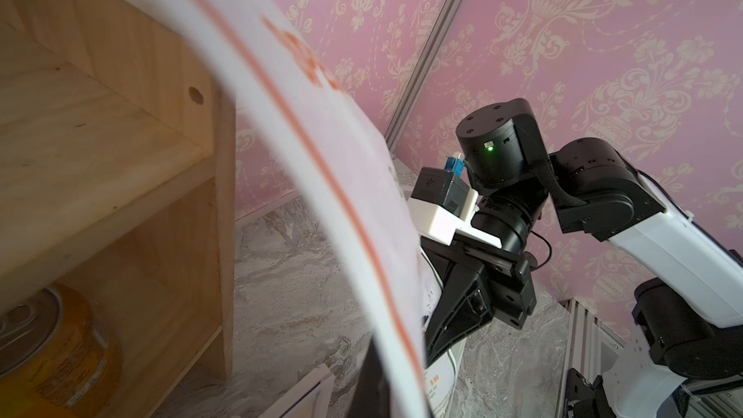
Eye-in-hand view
Operator: Teleop check — nudging the hand 6cm forward, would it still be short of the can at pixel (69, 399)? Return a boolean.
Robot: false
Operator: What direction, left or right, puts the gripper in line with the can at pixel (69, 399)?
Robot: left
Operator: vertical distance from gripper axis to the can at pixel (69, 399) (gripper frame)?
Robot: down by 10.3cm
